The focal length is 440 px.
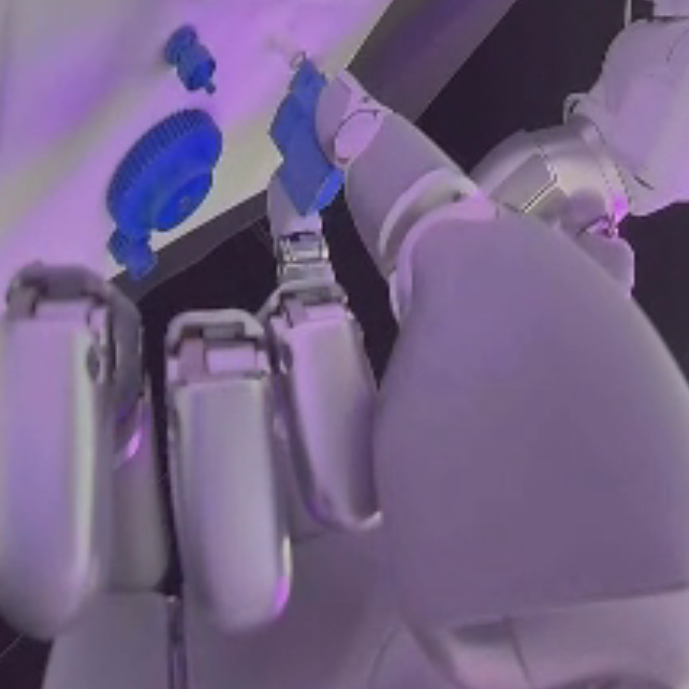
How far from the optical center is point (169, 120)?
0.563ft

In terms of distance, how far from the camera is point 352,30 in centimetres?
24.4

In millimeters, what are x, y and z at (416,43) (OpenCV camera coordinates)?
(65, -230, 368)

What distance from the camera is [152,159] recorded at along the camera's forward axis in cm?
17.0

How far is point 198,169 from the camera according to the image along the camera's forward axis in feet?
0.628

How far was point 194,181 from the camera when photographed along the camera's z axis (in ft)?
0.643

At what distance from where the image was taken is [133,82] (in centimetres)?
13.7

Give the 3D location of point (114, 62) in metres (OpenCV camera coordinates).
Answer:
(-0.080, -0.071, 0.122)

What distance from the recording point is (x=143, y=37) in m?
0.123

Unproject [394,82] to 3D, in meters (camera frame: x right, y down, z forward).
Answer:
(0.049, -0.221, 0.418)

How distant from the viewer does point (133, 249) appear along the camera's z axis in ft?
0.689

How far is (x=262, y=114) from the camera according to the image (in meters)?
0.245

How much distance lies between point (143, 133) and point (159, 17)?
52mm
